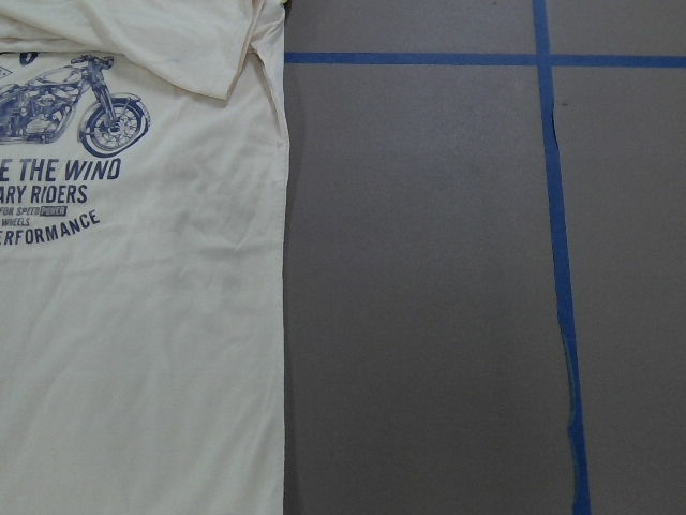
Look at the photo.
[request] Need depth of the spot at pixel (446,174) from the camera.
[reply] Approximately 0.339 metres
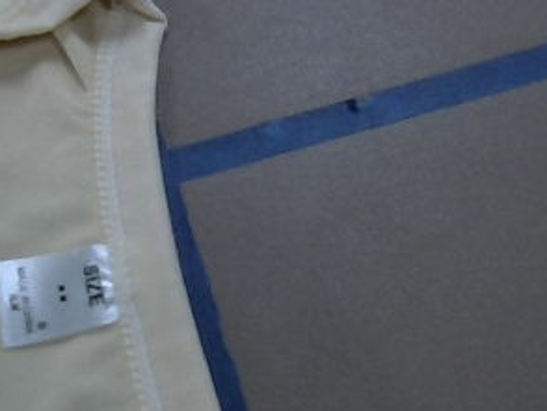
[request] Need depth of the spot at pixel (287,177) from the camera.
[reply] Approximately 0.208 metres
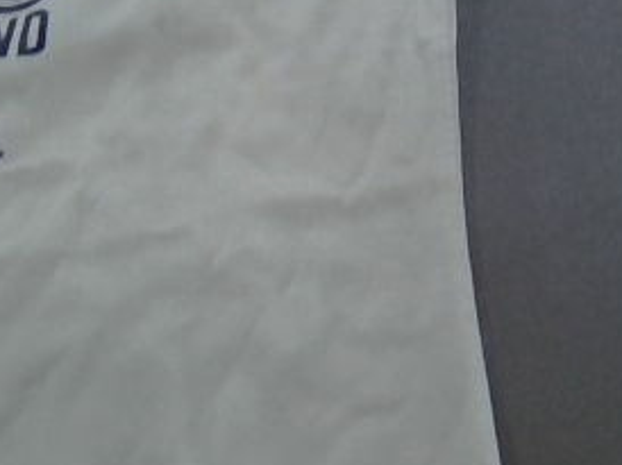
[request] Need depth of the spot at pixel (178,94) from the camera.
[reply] Approximately 0.307 metres
